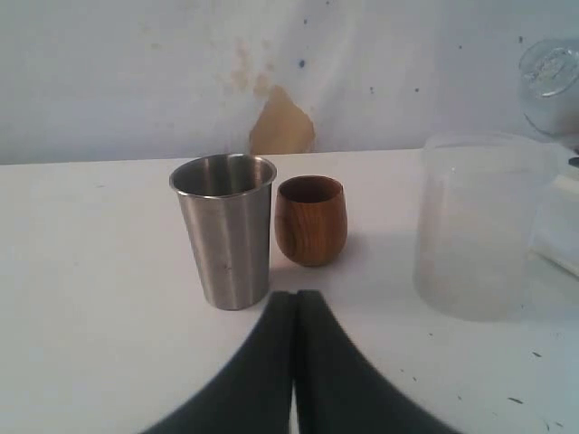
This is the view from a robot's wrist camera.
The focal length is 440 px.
<question>Can you tell if the steel tumbler @ (226, 231) is more than 60cm away from the camera?</question>
<answer>no</answer>
<question>How far is the brown wooden cup @ (310, 219) from where the picture was taken? A rough figure will do.</question>
<answer>43cm or so.</answer>
<question>depth of point (377, 229)
A rough figure will do.</question>
<answer>I'd estimate 53cm.</answer>
<question>Where along the depth axis is point (156, 236), counting from the camera? A rough figure will do.</question>
<answer>About 52cm.</answer>
<question>closer to camera: point (198, 363) or point (100, 194)?</question>
<answer>It looks like point (198, 363) is nearer.</answer>
